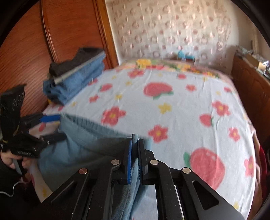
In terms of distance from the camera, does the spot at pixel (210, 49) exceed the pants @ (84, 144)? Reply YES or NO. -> YES.
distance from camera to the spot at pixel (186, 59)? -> It's roughly 139.6 centimetres from the lens.
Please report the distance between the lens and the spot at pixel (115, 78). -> Roughly 36.9 centimetres.
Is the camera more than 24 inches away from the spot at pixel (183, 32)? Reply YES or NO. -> YES.
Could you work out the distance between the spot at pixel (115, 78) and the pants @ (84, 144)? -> Roughly 27.4 centimetres in a straight line.
